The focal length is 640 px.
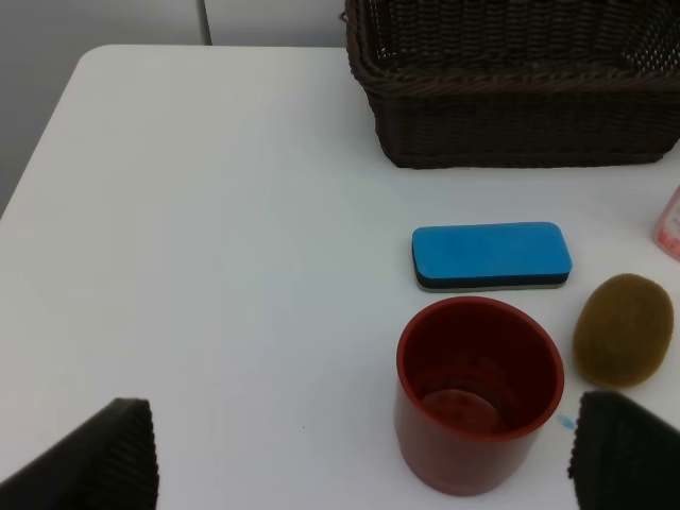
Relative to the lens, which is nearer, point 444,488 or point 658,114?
point 444,488

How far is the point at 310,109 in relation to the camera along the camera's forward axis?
2.047 feet

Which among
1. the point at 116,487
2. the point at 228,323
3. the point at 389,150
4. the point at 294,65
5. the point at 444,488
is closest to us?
the point at 116,487

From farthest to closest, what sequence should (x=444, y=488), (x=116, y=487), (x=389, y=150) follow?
1. (x=389, y=150)
2. (x=444, y=488)
3. (x=116, y=487)

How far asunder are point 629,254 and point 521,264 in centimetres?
9.8

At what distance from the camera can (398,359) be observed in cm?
34.4

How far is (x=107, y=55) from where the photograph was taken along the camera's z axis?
26.80 inches

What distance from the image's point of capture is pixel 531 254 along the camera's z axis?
48.0 centimetres

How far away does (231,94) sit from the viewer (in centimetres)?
63.8

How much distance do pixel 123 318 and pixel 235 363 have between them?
3.55 inches

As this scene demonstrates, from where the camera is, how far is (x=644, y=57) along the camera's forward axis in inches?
24.87

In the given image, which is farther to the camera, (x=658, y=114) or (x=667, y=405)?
(x=658, y=114)

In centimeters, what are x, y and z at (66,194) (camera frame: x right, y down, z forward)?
(-22.6, -4.7, 54.1)

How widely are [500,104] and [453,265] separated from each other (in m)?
0.133

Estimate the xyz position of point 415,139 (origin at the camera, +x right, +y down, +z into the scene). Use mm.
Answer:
(64, -93, 535)

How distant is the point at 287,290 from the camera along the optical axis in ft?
1.563

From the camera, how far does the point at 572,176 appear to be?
0.564 metres

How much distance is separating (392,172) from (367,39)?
0.369ft

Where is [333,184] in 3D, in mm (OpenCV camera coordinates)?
(-5, -58, 553)

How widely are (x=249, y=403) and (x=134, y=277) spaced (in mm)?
139

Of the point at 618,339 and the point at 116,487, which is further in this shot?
the point at 618,339

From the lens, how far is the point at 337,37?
729 millimetres

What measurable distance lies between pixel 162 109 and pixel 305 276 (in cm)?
25.0
